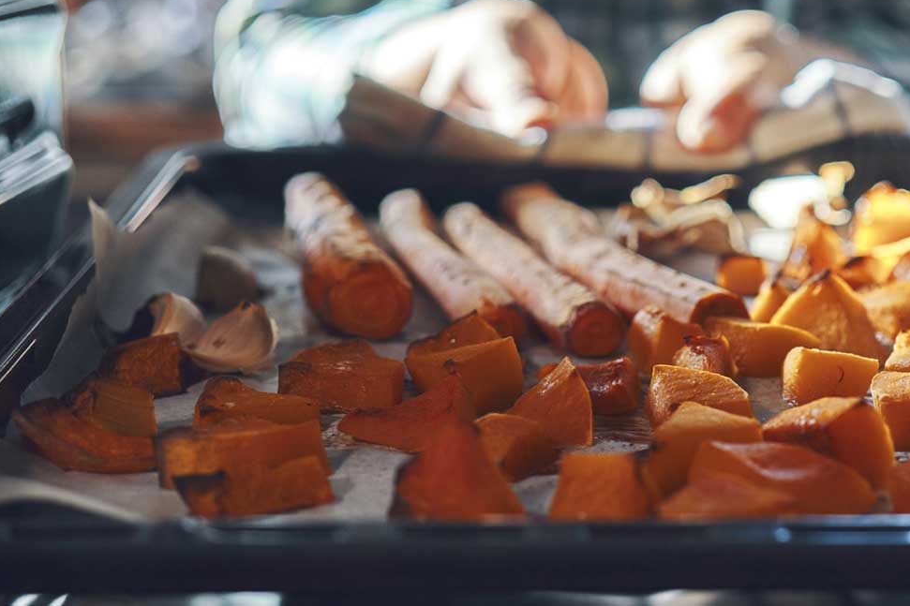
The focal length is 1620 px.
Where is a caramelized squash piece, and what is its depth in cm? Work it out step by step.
Position in the image: (787, 475)
Opposite edges: (693, 454), (873, 496)
Size in the image = √((873 - 693)² + (496 - 454)²) = 185 px
True size ≈ 4.3 cm
Distance from the camera = focal length × true size / size in the image = 1620 × 4.3 / 185 = 37.7 cm
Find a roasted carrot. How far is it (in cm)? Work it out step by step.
Position in the image: (613, 260)
Opposite edges: (501, 199), (746, 314)
Size in the image = √((746 - 501)² + (314 - 199)²) = 271 px
True size ≈ 9.2 cm
Distance from the camera = focal length × true size / size in the image = 1620 × 9.2 / 271 = 55.0 cm
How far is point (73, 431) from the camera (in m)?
0.404
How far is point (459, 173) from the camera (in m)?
0.657
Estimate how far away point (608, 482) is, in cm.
37.5
